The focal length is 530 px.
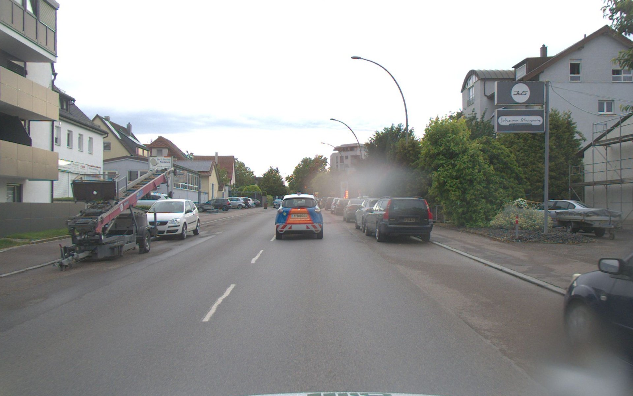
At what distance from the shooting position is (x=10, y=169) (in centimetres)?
2183

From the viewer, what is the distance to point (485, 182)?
74.4ft

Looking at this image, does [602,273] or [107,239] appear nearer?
[602,273]

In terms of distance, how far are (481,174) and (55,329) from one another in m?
19.1

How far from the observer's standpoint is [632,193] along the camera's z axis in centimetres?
2696

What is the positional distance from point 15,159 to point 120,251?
1160 centimetres

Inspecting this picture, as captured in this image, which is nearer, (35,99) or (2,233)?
(2,233)

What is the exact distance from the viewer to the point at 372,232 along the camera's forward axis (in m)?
20.8

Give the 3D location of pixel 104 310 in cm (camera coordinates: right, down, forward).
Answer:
(-303, 153, 743)

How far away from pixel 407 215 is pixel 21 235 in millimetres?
12864

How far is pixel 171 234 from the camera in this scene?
20099 millimetres

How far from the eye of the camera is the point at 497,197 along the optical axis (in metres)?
22.5

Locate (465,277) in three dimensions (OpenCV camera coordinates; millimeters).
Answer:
(2689, 1473, 9949)

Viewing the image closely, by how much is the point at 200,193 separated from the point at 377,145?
30.3 meters

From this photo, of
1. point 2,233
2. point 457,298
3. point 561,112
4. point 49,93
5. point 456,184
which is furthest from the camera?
point 561,112

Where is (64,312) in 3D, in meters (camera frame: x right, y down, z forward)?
(-3.60, 1.56, 7.45)

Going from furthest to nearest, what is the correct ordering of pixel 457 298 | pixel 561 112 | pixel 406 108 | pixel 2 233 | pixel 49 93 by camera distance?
pixel 561 112
pixel 406 108
pixel 49 93
pixel 2 233
pixel 457 298

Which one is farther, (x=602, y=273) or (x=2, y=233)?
(x=2, y=233)

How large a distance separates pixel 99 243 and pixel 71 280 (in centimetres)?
349

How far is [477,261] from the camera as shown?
1255 cm

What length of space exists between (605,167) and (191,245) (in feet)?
77.0

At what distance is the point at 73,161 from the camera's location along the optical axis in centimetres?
4239

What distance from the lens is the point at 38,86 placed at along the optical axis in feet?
79.1
